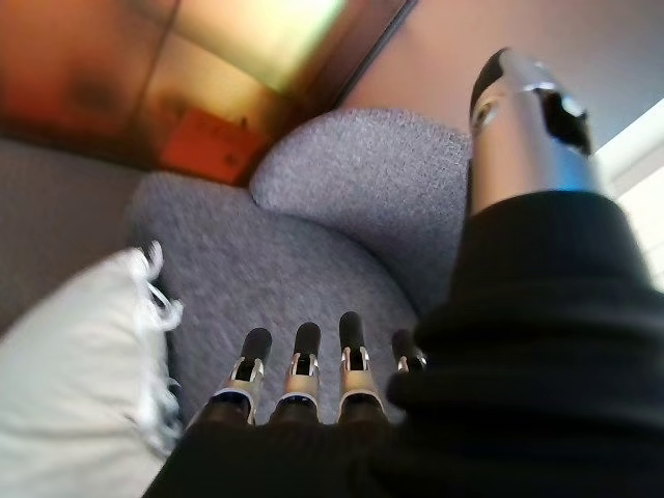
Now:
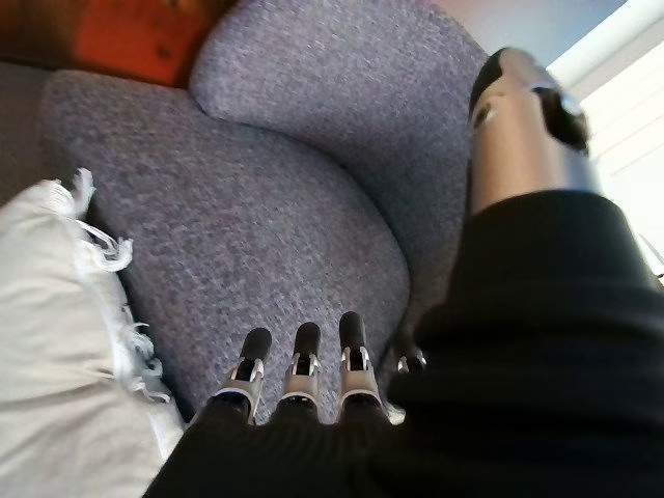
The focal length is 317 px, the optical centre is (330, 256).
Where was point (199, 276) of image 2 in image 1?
[233, 341]
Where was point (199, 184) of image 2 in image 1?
[245, 261]
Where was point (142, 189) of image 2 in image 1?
[200, 263]
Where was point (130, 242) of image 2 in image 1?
[181, 306]
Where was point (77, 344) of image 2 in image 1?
[120, 391]
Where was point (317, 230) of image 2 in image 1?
[344, 310]
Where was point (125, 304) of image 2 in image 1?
[164, 360]
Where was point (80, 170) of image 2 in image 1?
[154, 245]
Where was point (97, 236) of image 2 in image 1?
[158, 297]
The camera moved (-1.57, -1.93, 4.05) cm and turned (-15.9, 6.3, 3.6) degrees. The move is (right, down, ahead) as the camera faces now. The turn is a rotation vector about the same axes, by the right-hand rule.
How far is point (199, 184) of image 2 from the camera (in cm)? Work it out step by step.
Match in image 1: (245, 261)
Lens distortion: small
With the camera's turn undone = (245, 261) rotated by (15.9, -6.3, -3.6) degrees = (200, 177)
Shift in y = 177 - 184 = -7 px, too small to triangulate
Depth by eye: about 41.2 cm
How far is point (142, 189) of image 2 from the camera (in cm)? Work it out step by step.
Match in image 1: (200, 263)
Lens distortion: small
With the camera's turn undone = (200, 263) rotated by (15.9, -6.3, -3.6) degrees = (150, 181)
Shift in x = 150 - 142 = 8 px, too small to triangulate
Depth by eye: about 36.4 cm
